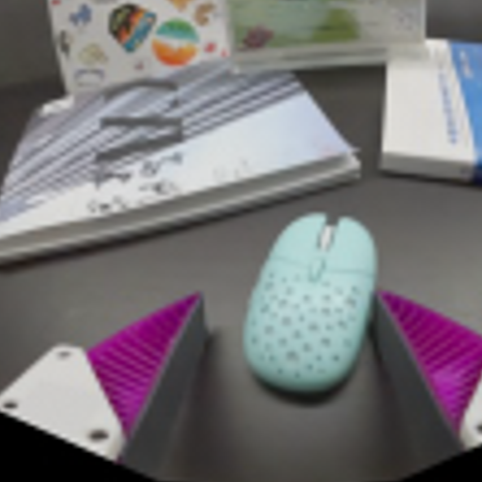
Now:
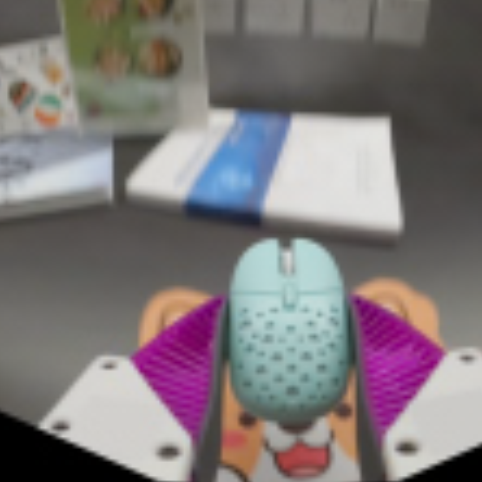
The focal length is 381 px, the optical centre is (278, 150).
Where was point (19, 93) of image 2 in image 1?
[126, 24]
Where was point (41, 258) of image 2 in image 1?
hidden
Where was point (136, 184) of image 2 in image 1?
[392, 143]
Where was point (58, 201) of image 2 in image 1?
[266, 186]
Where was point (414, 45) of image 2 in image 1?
out of view
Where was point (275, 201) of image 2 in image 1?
out of view
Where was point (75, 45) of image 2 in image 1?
out of view
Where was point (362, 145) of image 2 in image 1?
out of view
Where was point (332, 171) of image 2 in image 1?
out of view
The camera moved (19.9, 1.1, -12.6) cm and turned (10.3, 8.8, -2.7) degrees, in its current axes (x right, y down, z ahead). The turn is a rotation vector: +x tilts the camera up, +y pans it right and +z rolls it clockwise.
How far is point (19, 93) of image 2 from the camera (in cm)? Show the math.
Match in image 1: (126, 24)
Lens distortion: too large to triangulate
Estimated depth: about 52.0 cm
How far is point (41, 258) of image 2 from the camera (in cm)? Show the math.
Match in image 1: hidden, so can't triangulate
Estimated depth: about 31.2 cm
